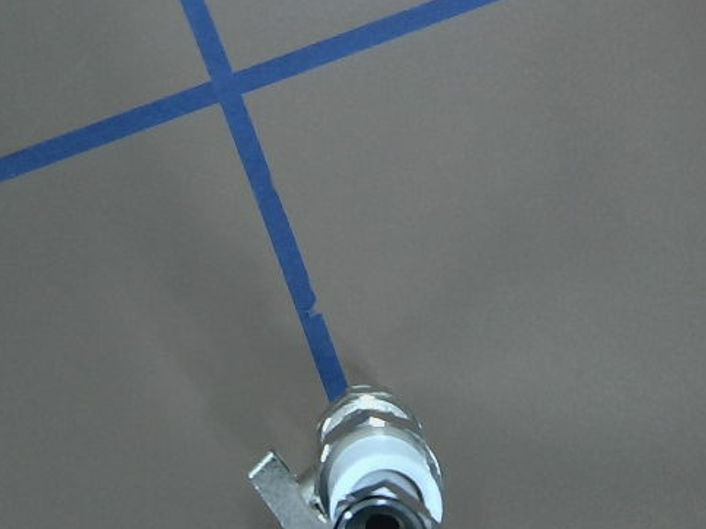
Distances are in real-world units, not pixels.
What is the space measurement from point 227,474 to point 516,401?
0.129 metres

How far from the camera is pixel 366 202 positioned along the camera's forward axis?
0.956 feet

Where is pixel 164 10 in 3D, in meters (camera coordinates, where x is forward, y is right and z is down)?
(0.283, -0.081, -0.109)

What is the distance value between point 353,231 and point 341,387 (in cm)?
6.8

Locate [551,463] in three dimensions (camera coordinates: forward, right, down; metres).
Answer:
(0.301, 0.086, 0.086)

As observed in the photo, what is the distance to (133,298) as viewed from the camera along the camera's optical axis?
28.8 centimetres

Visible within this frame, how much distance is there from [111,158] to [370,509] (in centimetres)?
18.3

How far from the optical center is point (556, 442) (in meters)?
0.300

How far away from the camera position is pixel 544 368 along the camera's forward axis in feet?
0.980

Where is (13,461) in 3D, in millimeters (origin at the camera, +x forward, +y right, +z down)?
(288, -145, 84)

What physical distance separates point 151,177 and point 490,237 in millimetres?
149

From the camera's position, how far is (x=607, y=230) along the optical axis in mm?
298

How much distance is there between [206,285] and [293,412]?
66mm

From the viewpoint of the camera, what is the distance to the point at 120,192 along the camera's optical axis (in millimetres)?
285

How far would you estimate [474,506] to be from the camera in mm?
299

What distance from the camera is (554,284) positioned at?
11.71 inches

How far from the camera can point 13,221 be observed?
283 millimetres
